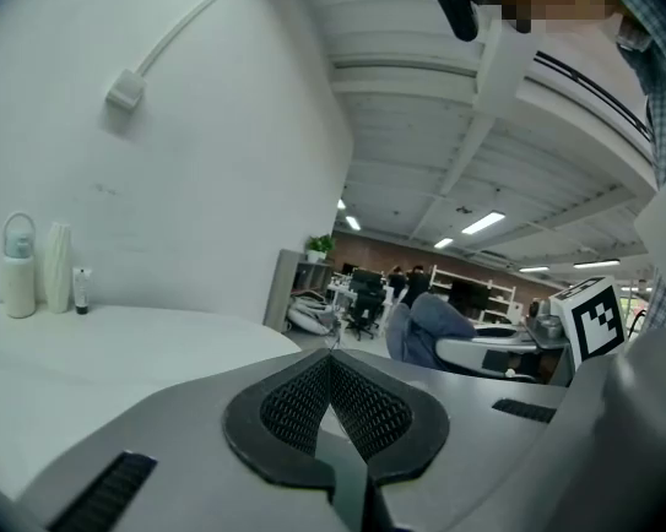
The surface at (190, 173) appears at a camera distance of 499 millimetres.
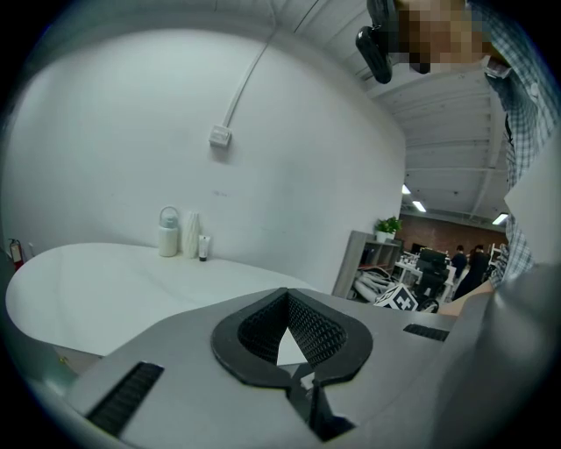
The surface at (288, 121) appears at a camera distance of 653 millimetres.
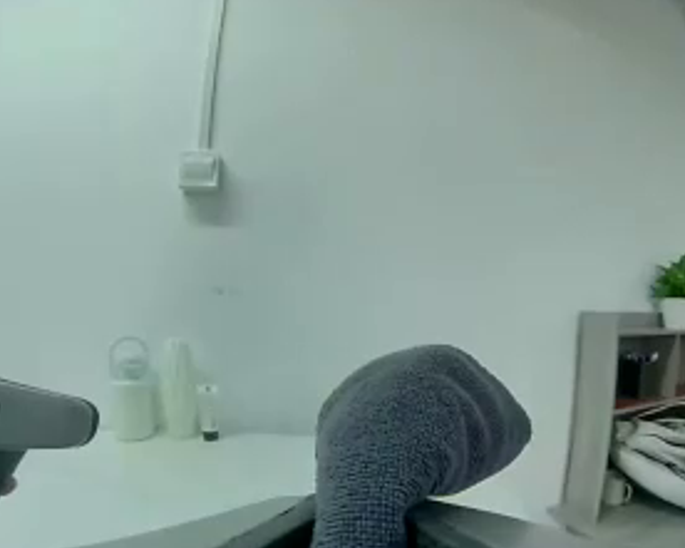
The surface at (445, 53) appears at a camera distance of 971 millimetres.
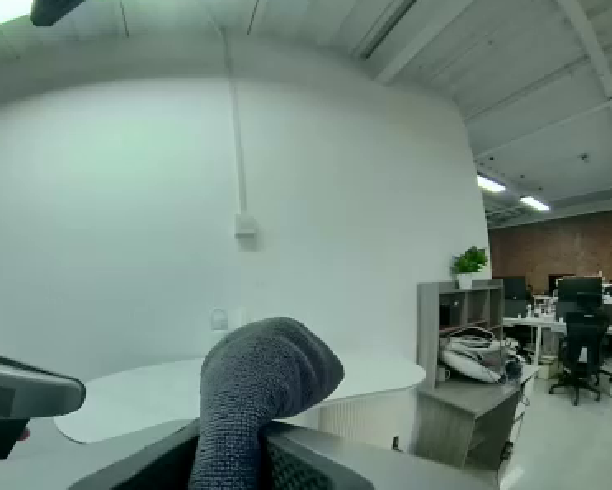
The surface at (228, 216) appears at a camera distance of 1089 millimetres.
